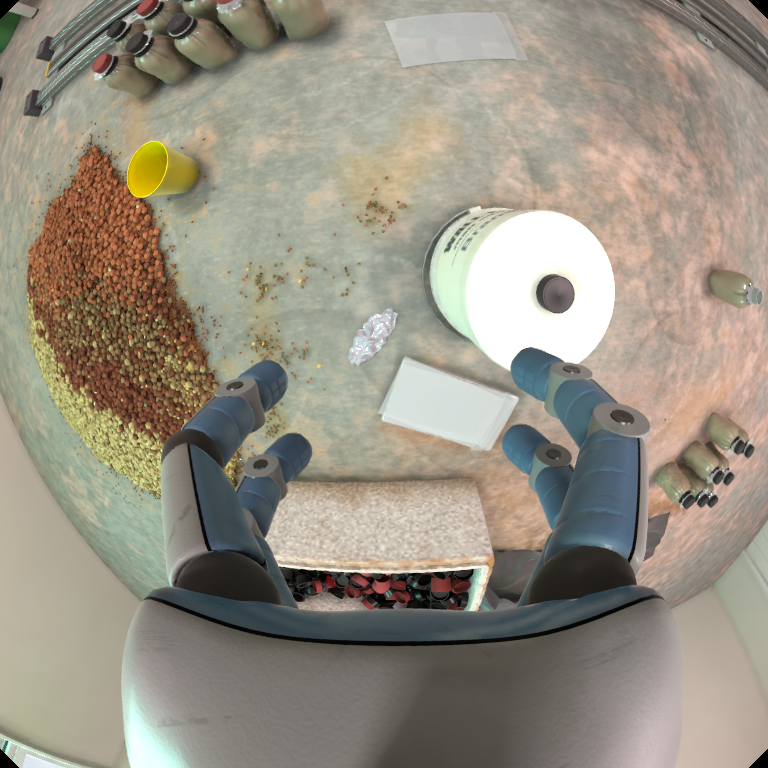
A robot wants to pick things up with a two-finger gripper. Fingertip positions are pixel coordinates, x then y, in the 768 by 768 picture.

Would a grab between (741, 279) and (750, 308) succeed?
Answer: Yes

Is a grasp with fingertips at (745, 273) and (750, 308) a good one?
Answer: Yes

